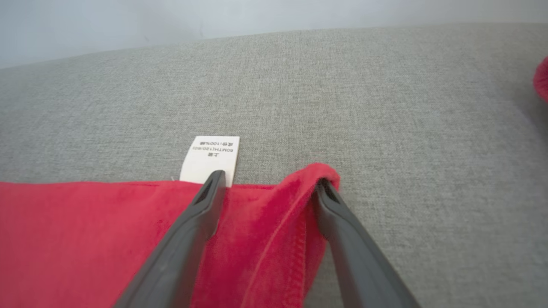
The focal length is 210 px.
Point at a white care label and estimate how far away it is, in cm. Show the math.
Pixel: (209, 158)
Edge pixels: (185, 155), (236, 162)
Apparent size = sqrt((236 - 185)**2 + (162 - 155)**2) = 51 px
Physical size ~ 3.0 cm
Distance from the camera = focal length * physical size / apparent size = 210 * 3.0 / 51 = 12.4 cm
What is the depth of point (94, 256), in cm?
9.1
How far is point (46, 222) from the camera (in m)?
0.101
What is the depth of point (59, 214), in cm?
10.3
